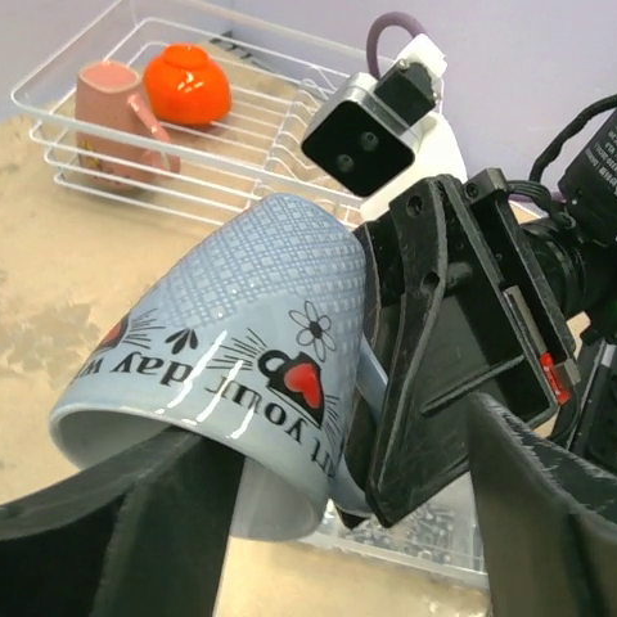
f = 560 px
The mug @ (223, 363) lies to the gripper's left.
